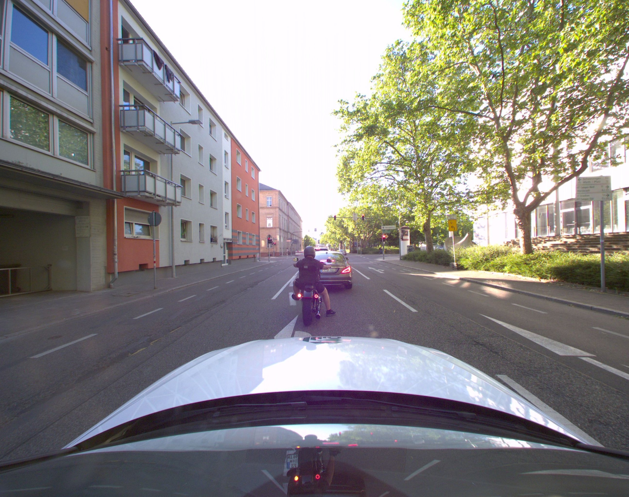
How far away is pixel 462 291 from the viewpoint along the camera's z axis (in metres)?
8.21

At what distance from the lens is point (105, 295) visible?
8346mm

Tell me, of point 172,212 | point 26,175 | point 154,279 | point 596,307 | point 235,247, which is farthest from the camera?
point 235,247

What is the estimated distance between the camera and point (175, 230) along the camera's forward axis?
13.7 m

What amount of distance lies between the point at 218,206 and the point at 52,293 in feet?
39.9

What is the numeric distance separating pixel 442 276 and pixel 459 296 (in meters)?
5.61

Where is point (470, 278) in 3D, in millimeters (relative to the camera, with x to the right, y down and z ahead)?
(7038, 1457, 10914)

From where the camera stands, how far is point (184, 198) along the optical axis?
14624 millimetres

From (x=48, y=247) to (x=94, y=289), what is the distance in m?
2.46

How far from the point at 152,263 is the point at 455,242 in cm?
2029

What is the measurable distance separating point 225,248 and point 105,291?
12671 mm

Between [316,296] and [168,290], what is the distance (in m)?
7.87

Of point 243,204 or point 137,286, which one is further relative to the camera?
point 243,204

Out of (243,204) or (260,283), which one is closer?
(260,283)

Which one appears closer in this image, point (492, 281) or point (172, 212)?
point (492, 281)

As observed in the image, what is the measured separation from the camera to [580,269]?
8162 millimetres

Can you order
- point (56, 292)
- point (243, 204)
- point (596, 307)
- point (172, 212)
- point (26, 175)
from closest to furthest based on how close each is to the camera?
point (596, 307), point (26, 175), point (56, 292), point (172, 212), point (243, 204)

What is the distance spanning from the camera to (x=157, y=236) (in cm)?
1229

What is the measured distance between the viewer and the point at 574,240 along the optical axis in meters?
15.7

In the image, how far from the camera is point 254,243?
2991 cm

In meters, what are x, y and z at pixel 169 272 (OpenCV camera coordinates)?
(-8.51, 1.43, 13.39)

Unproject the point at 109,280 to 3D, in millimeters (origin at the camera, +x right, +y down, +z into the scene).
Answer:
(-8491, 1351, 9545)

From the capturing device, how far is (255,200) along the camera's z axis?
30.0 meters
